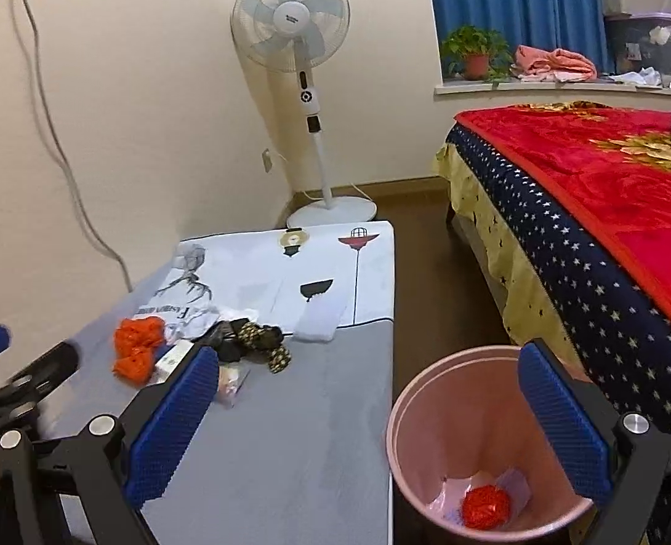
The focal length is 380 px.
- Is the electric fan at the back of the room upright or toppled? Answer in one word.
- Upright
- As seen in the photo, which lies farther from the camera: point 323,520 or the red crumpled wad seen at 486,508?
- the red crumpled wad seen at 486,508
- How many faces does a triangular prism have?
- Five faces
- Find the real distance, not the image one, between point 480,471 and the red crumpled wad seen at 486,508. Report lengths in inches.
- 3.2 in
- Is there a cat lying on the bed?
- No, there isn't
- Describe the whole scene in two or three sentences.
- A bedroom has a bed with a red floral cover on the right and a grey-topped surface holding a few crumpled items on the left. A pink bin with some rubbish in it stands between them, and a white standing fan is in the corner. Black gripper jaws with blue pads reach in from the bottom of the view.
